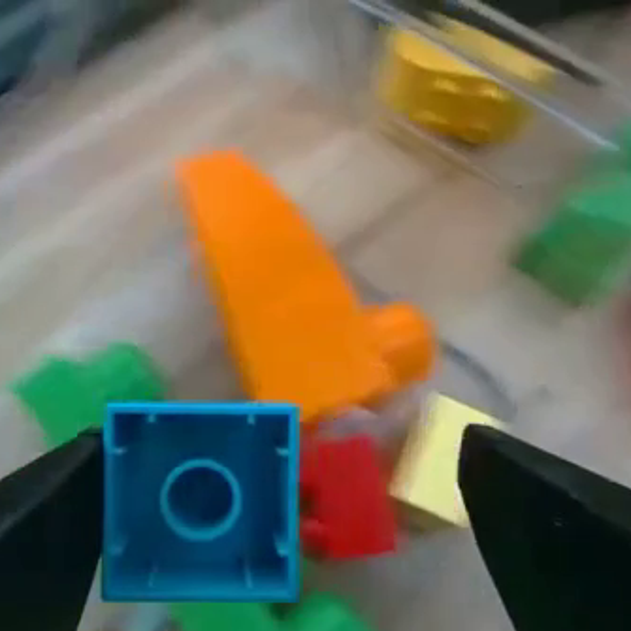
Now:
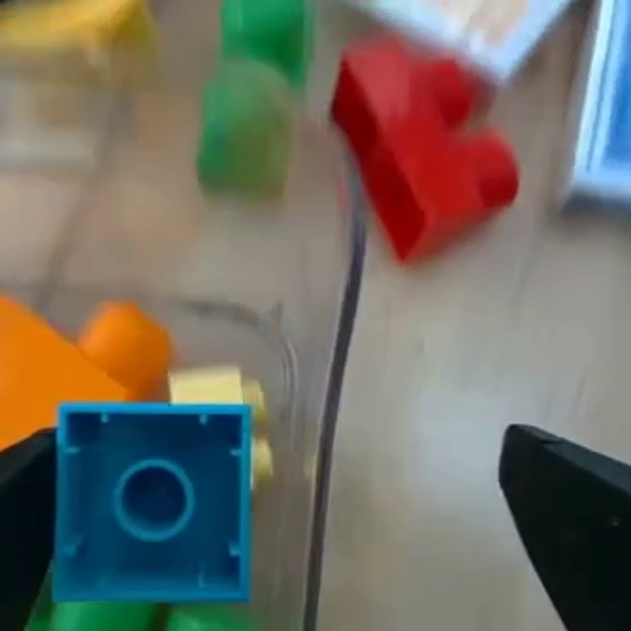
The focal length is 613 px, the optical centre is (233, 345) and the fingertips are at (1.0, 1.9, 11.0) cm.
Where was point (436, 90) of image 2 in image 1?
out of view
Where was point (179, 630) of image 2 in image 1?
[319, 610]
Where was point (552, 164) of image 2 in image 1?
out of view
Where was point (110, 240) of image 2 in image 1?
[416, 245]
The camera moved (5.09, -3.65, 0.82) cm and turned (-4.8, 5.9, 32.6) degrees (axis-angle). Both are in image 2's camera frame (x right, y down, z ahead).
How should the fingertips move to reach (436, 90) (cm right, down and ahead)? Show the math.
In image 1: out of view, so can't triangulate
Depth by eye: about 18.6 cm
Right of the camera = (x - centre x) * depth / focal length = (436 - 233) * 18.6 / 613 = 6.2 cm
Down from the camera = (y - centre y) * depth / focal length = (90 - 345) * 18.6 / 613 = -7.7 cm
From the fingertips = (right, down, depth) - fingertips = (6.2, -7.7, 18.6) - (1.0, 1.9, 11.0) = (5.2, -9.6, 7.6) cm
If I closed now, would that point be between the fingertips? no
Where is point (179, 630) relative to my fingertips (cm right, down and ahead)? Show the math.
In image 1: (319, 610)
Lens distortion: small
Corrected for the turn = (319, 610) rotated by (4.8, -5.9, -32.6) degrees = (366, 483)
Disparity in x = 366 - 179 = 187 px
Pixels from centre = 366 - 233 = 133 px
Depth = (focal length * move right - pixels from centre * move ahead) / disparity = (613 * 5.09 - 133 * 0.82) / 187 = (3120.17 - 109.06) / 187 = 3011.11 / 187 = 16.1 cm
Right of the camera = (x - centre x) * depth / focal length = (179 - 233) * 16.1 / 613 = -1.4 cm
Down from the camera = (y - centre y) * depth / focal length = (630 - 345) * 16.1 / 613 = 7.5 cm
From the fingertips = (right, down, depth) - fingertips = (-1.4, 7.5, 16.1) - (1.0, 1.9, 11.0) = (-2.4, 5.6, 5.1) cm
If I closed now, would that point be between the fingertips? no
